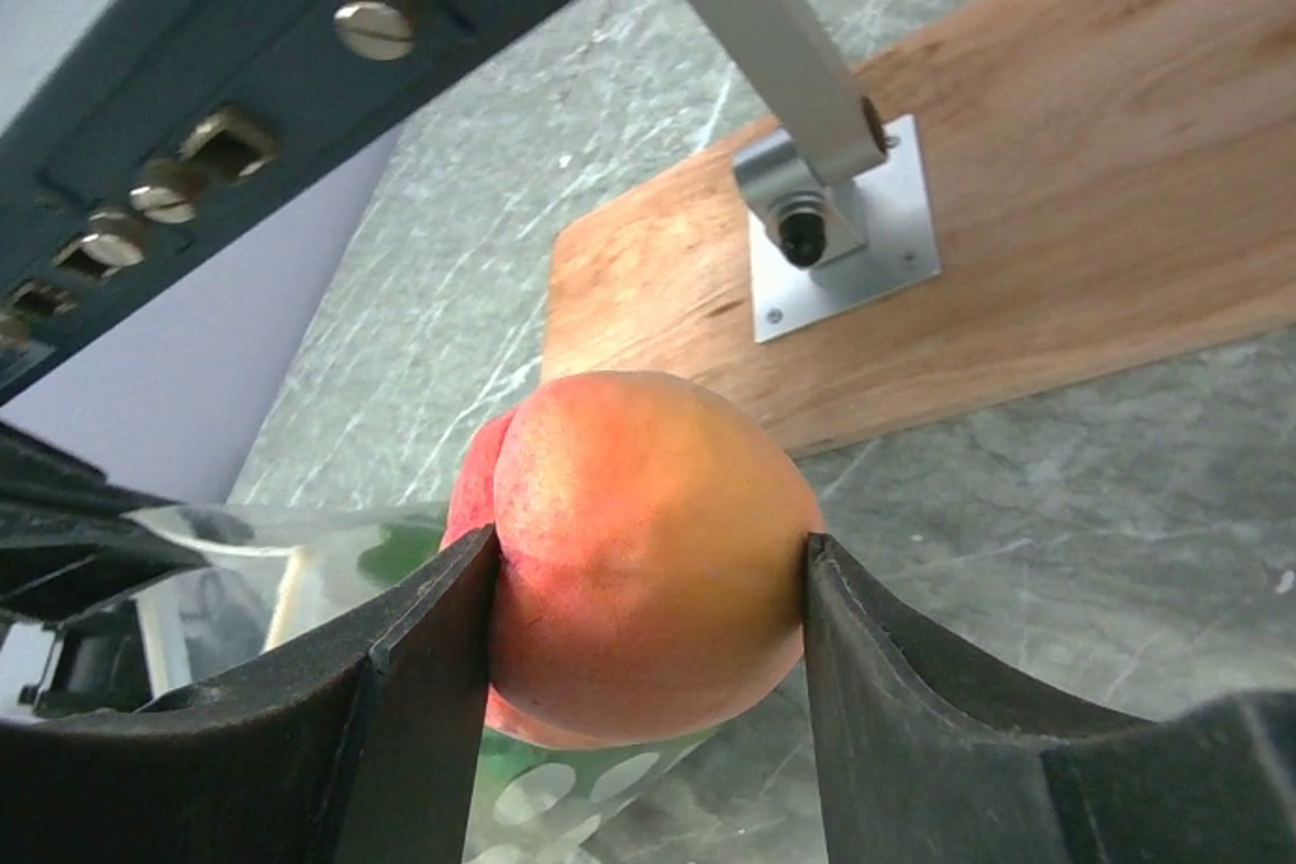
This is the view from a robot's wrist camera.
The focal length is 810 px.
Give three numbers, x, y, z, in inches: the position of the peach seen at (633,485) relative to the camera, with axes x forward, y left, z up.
(5.1, 0.3, -0.3)

